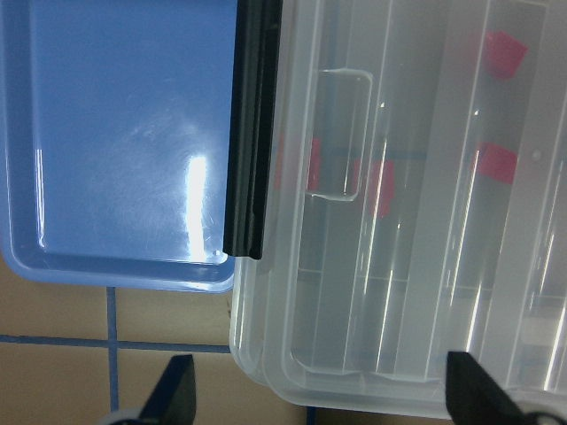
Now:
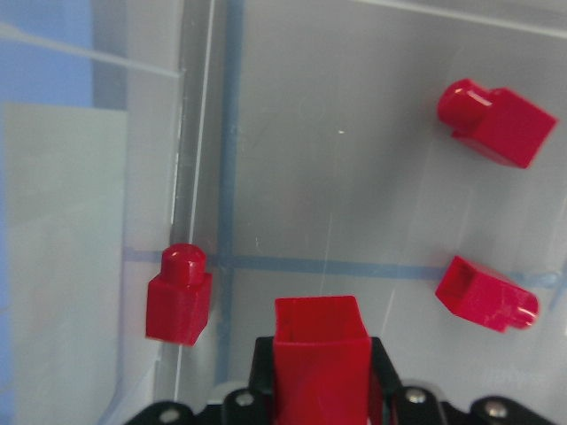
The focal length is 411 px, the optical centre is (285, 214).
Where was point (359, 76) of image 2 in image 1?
[408, 30]
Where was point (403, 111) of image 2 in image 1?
[436, 50]
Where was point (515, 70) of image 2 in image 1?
[502, 23]
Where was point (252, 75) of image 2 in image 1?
[345, 32]
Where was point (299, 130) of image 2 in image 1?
[372, 65]
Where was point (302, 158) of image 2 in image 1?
[375, 82]
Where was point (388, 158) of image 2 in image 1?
[427, 80]
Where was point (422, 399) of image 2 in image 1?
on the gripper
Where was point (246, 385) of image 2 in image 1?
on the gripper
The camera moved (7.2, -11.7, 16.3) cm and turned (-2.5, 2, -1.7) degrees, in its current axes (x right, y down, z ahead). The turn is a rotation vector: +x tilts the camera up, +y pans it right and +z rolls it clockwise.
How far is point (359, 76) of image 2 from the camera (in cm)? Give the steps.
Same point in image 1: (408, 30)
Lens distortion: small
With the camera's turn undone = (408, 30) rotated by (2.5, -2, 1.7) degrees = (401, 14)
Disparity in y = 14 - 76 = -62 px
Pixels from centre = 14 - 214 = -200 px
Depth = (focal length * move down - pixels from centre * move ahead) / disparity = (411 * (-11.7) - (-200) * 16.3) / (-62) = (-4808.7 - (-3260)) / (-62) = -1548.7 / (-62) = 25.0 cm
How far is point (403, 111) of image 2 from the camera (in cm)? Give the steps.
Same point in image 1: (436, 50)
Lens distortion: small
With the camera's turn undone = (436, 50) rotated by (2.5, -2, 1.7) degrees = (428, 35)
Disparity in y = 35 - 111 = -76 px
Pixels from centre = 35 - 214 = -179 px
Depth = (focal length * move down - pixels from centre * move ahead) / disparity = (411 * (-11.7) - (-179) * 16.3) / (-76) = (-4808.7 - (-2917.7)) / (-76) = -1891 / (-76) = 24.9 cm
